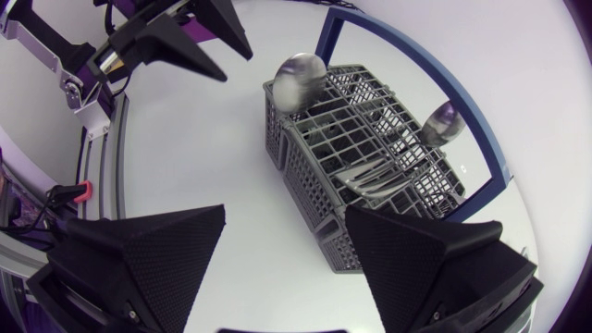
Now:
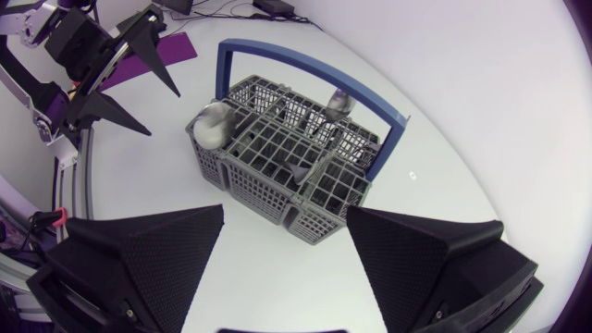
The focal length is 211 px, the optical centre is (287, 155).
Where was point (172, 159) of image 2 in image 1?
[223, 132]
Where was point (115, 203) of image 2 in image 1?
[151, 177]
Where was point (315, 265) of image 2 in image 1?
hidden
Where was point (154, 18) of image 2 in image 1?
out of view
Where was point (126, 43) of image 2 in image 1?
out of view
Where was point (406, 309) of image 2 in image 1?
on the gripper
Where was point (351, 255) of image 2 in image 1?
hidden
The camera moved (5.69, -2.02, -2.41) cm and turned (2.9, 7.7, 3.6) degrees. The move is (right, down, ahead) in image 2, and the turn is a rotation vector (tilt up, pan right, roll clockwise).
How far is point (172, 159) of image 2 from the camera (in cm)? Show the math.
Match in image 1: (223, 132)
Lens distortion: too large to triangulate
Depth ≈ 33.6 cm
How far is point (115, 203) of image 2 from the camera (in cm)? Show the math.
Match in image 1: (151, 177)
Lens distortion: too large to triangulate
Depth ≈ 26.4 cm
